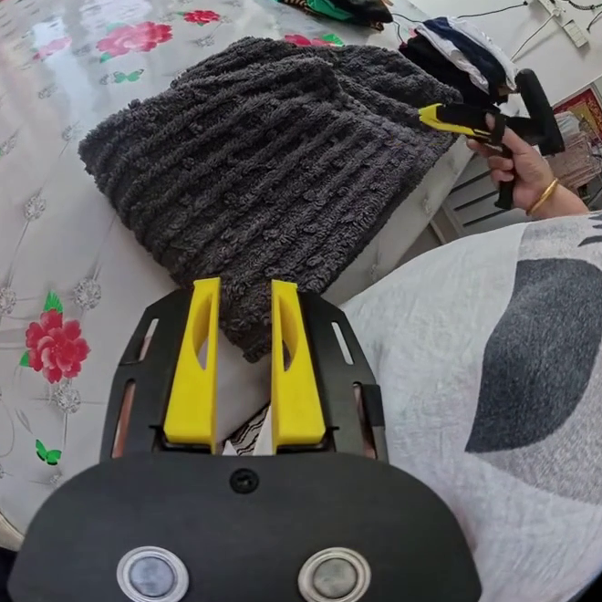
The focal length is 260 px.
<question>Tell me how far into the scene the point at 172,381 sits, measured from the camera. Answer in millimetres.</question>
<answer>70 mm</answer>
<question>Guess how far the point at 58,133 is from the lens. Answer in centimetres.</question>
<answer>18.7 cm</answer>
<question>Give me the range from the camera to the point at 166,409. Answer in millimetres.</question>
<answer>63 mm</answer>
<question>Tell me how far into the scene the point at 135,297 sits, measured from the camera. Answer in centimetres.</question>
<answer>24.5 cm</answer>
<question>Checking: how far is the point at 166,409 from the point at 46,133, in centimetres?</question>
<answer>40.1 cm</answer>
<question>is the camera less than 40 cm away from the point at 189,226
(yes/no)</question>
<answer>Yes</answer>
